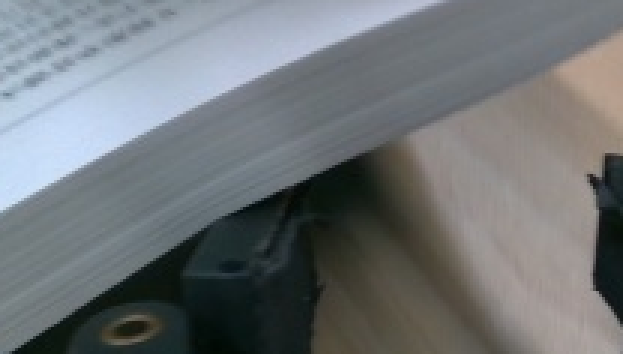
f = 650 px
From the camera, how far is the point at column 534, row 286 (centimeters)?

about 12.5 centimeters

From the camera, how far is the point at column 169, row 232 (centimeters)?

about 9.6 centimeters

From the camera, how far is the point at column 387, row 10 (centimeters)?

about 9.7 centimeters

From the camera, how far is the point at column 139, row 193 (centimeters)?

about 9.8 centimeters

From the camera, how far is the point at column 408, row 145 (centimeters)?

about 15.1 centimeters

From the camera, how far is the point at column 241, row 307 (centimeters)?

about 7.1 centimeters

